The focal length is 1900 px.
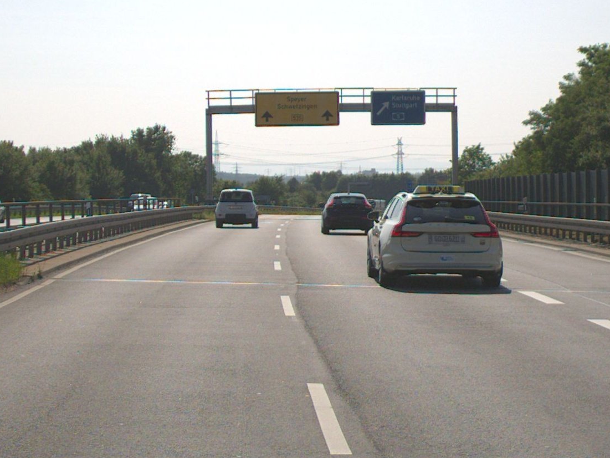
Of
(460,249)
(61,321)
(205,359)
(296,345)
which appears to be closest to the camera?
(205,359)

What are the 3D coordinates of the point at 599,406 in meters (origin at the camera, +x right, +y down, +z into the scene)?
(2.10, 1.26, 13.55)

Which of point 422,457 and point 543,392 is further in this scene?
point 543,392

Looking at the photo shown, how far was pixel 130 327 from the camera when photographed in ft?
66.8

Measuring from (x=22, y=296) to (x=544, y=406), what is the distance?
43.9 ft

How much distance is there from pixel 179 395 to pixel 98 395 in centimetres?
60

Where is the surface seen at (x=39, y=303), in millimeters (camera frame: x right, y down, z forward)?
(-3453, 955, 24675)

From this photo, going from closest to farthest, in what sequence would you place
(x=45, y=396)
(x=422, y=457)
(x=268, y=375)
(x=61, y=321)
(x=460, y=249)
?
1. (x=422, y=457)
2. (x=45, y=396)
3. (x=268, y=375)
4. (x=61, y=321)
5. (x=460, y=249)

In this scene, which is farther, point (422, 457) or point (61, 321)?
point (61, 321)

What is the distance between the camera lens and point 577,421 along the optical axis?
12674mm

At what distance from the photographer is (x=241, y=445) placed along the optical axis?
11.2 metres

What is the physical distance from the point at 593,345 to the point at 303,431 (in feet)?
24.8

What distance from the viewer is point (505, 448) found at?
36.7 feet

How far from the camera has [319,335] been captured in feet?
64.6

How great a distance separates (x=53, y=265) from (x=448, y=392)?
19232 mm

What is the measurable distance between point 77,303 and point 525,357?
28.6 feet

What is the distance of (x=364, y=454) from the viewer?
1088 centimetres

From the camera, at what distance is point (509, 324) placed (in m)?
21.4

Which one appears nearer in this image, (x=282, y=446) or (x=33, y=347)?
(x=282, y=446)

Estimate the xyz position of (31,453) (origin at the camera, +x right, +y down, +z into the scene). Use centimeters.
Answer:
(-158, 128, 1096)

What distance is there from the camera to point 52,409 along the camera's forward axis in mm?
13007

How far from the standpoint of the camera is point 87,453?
10796 millimetres

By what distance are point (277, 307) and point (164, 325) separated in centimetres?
364
